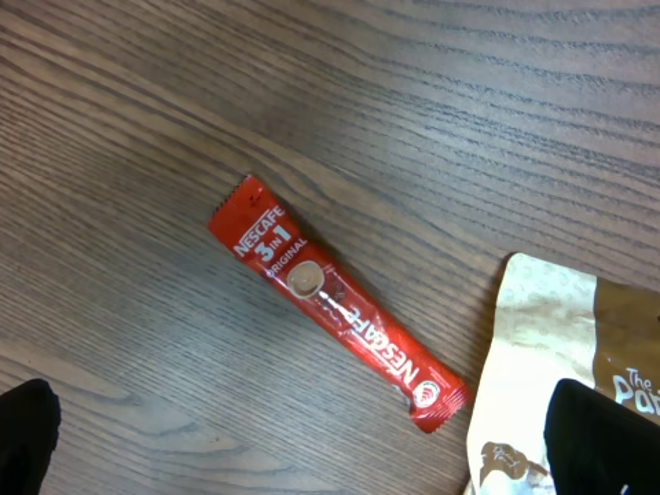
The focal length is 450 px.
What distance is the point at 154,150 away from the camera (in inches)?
8.09

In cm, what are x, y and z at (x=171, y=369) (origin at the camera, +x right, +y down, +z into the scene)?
(-8.7, 6.7, 23.8)

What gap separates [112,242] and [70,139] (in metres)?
0.053

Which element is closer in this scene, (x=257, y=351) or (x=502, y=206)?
(x=502, y=206)

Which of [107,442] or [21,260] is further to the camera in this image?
[107,442]

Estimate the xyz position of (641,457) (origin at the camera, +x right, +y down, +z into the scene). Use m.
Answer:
(0.047, 0.032, 0.071)

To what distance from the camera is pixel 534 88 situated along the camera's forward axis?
0.648ft

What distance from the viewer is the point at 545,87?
0.197m

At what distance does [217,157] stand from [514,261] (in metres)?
0.148

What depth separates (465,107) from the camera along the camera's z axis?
200 mm

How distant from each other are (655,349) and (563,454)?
16.1cm

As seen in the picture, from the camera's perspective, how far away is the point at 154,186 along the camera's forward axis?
0.690ft

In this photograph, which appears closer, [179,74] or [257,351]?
[179,74]

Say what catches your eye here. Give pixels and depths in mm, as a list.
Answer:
- tan snack bag (596, 371): 208 mm
- red Nescafe stick (336, 310): 214 mm

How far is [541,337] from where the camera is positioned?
0.215 m

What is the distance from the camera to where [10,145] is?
0.673ft

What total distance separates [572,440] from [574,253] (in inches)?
5.96

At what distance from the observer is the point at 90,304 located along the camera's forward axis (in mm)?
228
